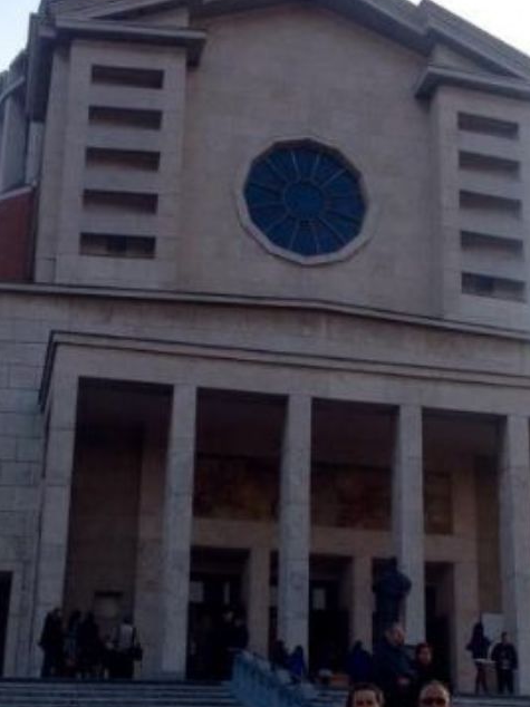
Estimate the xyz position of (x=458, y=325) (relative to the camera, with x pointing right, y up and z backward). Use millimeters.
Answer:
(4088, 600, -27314)

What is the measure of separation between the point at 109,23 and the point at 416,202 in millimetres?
8716

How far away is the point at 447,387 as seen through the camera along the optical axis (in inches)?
1018

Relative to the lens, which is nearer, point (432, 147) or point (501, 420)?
point (501, 420)

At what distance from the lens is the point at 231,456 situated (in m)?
29.1

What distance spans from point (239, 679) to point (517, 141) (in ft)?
62.6

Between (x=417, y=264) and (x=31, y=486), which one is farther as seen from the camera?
(x=417, y=264)

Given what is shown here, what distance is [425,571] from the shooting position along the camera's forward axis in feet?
98.3

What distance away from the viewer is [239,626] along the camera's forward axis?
1018 inches

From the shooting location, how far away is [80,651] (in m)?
23.7

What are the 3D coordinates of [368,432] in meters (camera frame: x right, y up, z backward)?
(2.25, -1.71, -28.00)

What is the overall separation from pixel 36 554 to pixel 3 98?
29.3 metres

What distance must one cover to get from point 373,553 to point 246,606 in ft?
10.4

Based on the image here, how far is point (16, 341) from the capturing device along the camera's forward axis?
90.9 feet

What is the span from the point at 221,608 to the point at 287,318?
6.93 m

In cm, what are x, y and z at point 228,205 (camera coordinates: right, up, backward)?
(-90, 362, -3187)

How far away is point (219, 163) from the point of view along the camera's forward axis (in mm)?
32158

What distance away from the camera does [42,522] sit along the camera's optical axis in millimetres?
23608

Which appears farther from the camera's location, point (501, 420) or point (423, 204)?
point (423, 204)

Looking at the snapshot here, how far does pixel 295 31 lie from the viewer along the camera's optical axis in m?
34.1

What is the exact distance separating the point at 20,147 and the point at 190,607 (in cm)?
2212
